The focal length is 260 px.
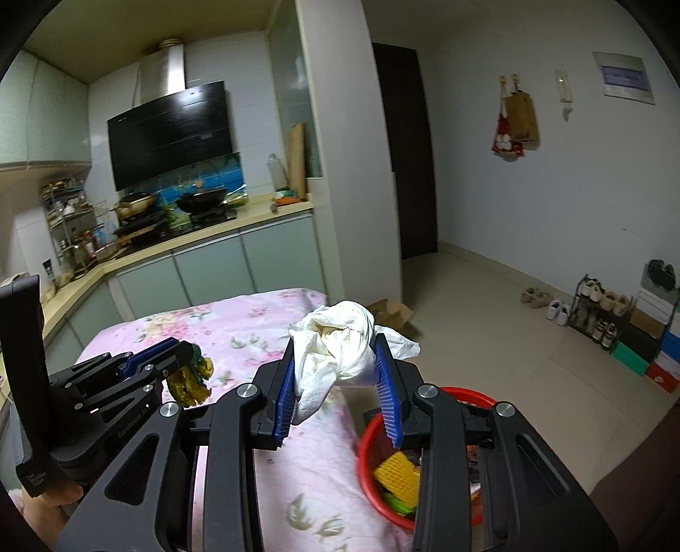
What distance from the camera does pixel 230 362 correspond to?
40.7 cm

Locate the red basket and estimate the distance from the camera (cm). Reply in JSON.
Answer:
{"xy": [365, 451], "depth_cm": 25.3}

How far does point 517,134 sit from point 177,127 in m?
2.150

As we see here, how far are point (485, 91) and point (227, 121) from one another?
1.814 meters

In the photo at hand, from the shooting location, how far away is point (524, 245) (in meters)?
1.578

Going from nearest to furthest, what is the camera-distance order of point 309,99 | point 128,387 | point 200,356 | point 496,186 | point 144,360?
1. point 128,387
2. point 144,360
3. point 200,356
4. point 309,99
5. point 496,186

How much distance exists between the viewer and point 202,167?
1445 mm

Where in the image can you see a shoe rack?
(596, 311)

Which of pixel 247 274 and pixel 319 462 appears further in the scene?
pixel 247 274

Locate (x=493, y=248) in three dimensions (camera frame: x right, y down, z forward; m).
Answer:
(1.286, -0.253, 1.889)

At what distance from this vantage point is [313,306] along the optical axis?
602 millimetres

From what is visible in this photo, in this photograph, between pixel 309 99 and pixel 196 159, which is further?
pixel 196 159

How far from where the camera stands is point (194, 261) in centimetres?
114.5

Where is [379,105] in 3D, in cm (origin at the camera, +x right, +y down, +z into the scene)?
(18.2, -75.4, 94.9)

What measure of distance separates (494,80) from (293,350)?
213.5 centimetres

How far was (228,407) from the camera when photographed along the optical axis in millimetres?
66

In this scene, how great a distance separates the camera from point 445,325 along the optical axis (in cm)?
143.4

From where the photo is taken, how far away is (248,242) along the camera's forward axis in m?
1.227

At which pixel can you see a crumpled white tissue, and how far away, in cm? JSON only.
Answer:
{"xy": [340, 344], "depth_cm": 10.3}

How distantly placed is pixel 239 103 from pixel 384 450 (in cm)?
190.4
